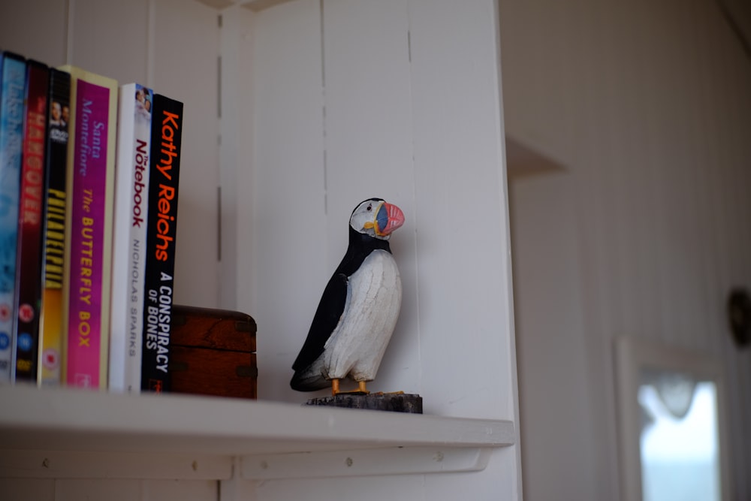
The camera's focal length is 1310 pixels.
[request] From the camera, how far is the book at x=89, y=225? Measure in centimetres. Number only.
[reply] 77.1
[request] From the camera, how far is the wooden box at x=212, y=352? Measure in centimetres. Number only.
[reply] 88.2
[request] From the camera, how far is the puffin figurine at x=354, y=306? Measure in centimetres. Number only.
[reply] 90.5
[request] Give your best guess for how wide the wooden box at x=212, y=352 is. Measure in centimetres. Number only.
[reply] 8.2
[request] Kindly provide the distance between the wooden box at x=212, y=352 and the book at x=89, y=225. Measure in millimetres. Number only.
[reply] 150
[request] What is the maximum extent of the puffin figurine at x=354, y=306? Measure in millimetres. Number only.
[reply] 134
